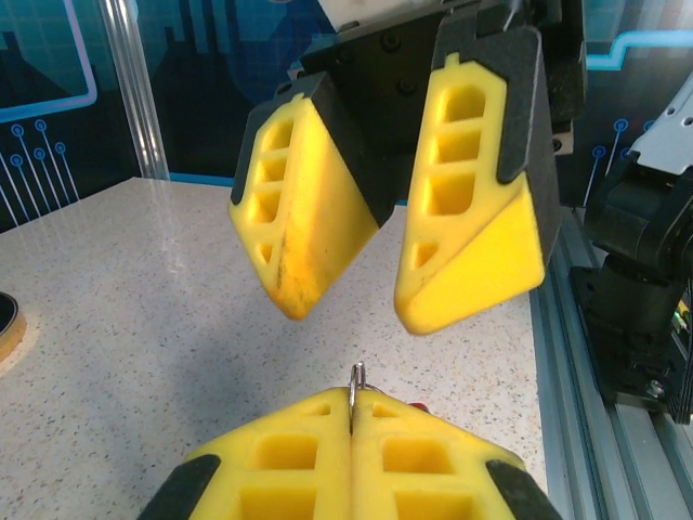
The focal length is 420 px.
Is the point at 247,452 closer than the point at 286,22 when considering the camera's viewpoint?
Yes

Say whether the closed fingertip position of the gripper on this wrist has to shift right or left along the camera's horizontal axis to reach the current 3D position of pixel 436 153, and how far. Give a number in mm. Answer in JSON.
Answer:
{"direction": "right", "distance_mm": 20}

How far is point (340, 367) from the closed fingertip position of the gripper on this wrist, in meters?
0.266

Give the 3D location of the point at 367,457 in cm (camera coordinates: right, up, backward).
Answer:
(0.3, -3.1, -6.5)

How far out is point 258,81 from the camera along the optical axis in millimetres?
720

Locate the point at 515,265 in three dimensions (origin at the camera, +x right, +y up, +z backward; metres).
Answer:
(0.037, -0.001, -0.093)

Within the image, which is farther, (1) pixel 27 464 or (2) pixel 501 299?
(1) pixel 27 464

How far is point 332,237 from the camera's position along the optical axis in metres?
0.134

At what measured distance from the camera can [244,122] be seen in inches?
30.09

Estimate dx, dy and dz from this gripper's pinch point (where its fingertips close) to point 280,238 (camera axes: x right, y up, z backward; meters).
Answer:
(-0.019, 0.040, -0.020)

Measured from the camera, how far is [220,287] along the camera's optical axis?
1.521 feet

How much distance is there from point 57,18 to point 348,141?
29.26 inches

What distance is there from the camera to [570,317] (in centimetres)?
40.7

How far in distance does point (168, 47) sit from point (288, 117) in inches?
29.78

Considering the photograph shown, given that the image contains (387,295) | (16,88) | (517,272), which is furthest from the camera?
(16,88)

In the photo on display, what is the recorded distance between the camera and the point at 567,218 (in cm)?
61.5

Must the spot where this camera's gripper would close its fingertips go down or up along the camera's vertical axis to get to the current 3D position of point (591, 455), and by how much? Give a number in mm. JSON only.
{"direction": "down", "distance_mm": 97}

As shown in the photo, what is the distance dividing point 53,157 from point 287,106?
707 mm

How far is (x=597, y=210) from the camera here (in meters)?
0.339

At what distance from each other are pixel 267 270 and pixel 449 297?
0.159ft

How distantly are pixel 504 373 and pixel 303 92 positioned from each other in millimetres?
294

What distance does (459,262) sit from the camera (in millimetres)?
87

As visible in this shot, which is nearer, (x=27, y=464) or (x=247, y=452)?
(x=247, y=452)

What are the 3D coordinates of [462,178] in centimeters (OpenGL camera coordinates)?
(2.5, 1.7, -9.1)

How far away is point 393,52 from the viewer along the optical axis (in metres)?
0.126

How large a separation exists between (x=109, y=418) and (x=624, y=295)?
1.380 feet

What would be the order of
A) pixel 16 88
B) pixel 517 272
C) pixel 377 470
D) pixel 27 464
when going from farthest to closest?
1. pixel 16 88
2. pixel 27 464
3. pixel 517 272
4. pixel 377 470
